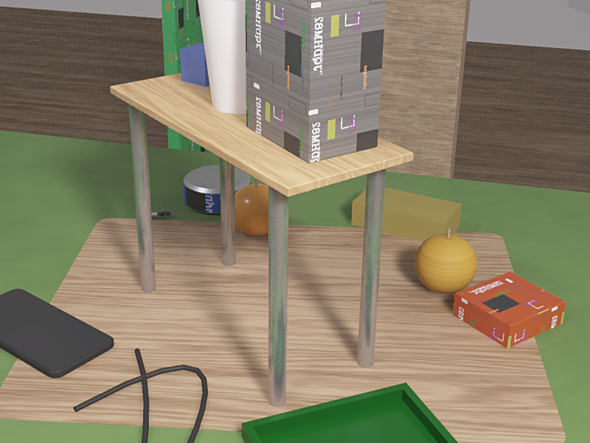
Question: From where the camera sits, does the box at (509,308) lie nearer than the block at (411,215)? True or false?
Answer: True.

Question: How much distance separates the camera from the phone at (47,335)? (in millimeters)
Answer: ~861 mm.

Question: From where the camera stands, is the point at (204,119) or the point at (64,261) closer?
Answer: The point at (204,119).

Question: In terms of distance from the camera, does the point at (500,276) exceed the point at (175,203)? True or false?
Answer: False.

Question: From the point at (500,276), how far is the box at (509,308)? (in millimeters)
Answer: ~64 mm.

